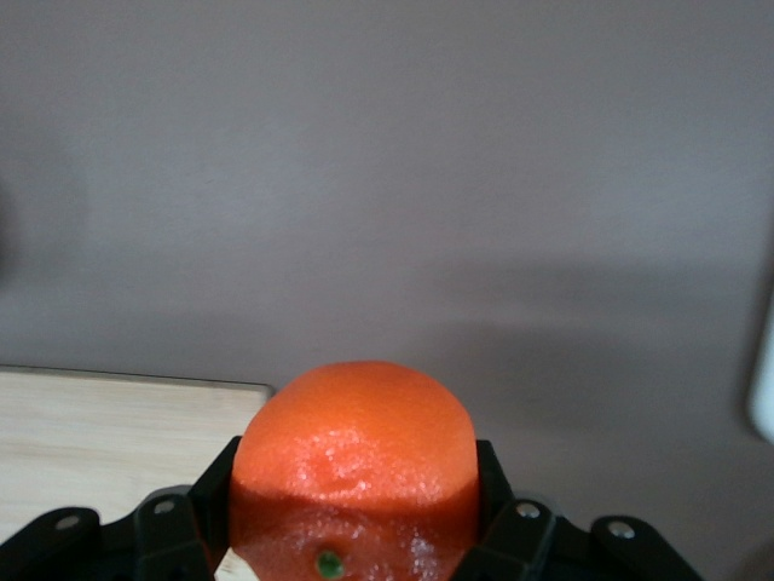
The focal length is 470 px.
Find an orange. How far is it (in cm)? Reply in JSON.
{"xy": [356, 471], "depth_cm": 11.4}
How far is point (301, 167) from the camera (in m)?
0.336
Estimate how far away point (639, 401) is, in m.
0.350
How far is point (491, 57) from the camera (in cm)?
32.1
